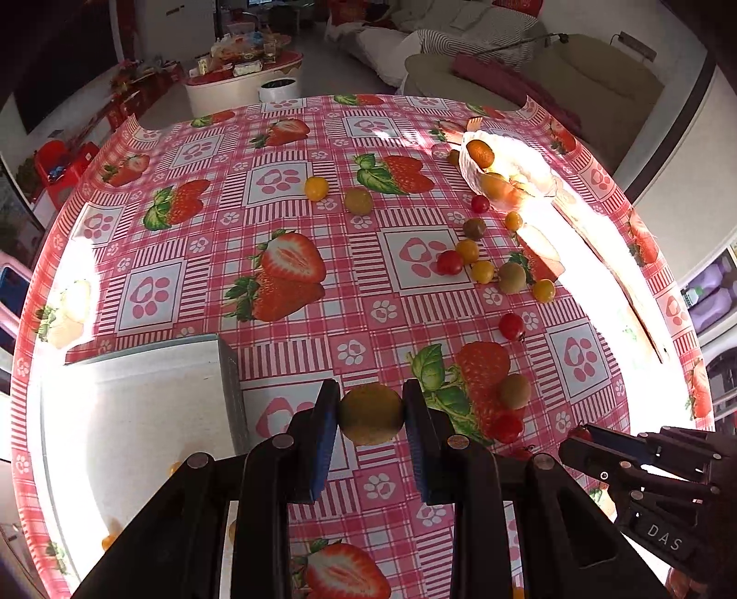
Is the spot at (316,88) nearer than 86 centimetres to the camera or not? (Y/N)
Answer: N
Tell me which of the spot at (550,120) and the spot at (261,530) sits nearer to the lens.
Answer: The spot at (261,530)
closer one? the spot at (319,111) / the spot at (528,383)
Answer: The spot at (528,383)
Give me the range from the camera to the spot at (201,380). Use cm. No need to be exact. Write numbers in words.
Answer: Seventeen centimetres
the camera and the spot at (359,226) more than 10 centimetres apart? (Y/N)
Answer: Y
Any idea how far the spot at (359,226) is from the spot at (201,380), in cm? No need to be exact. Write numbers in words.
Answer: Eighteen centimetres
